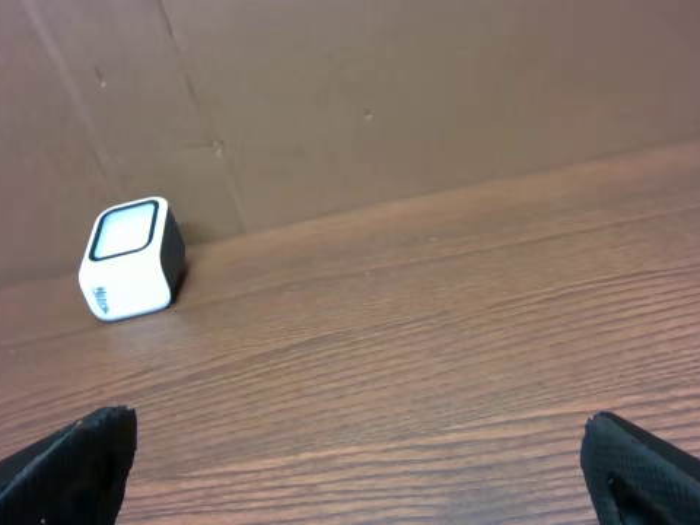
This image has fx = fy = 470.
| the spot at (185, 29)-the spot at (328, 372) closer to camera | spot at (328, 372) |
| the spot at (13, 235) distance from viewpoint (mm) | 654 |
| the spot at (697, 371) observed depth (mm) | 293 |
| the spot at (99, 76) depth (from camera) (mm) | 556 |
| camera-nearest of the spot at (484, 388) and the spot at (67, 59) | spot at (484, 388) |
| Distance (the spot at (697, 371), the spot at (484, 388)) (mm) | 132 |
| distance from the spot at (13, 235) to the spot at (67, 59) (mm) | 264 |
